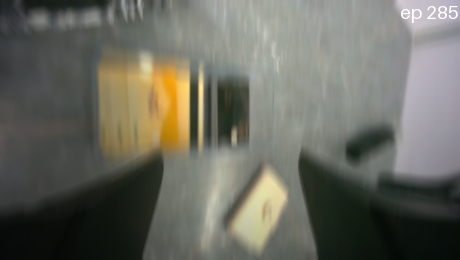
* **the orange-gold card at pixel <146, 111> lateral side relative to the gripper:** left
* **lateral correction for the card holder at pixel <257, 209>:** right
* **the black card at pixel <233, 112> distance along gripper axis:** 138 mm
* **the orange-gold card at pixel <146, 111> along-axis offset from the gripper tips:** 97 mm
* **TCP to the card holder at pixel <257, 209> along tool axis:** 52 mm
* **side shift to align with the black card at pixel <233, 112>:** right: 2 mm
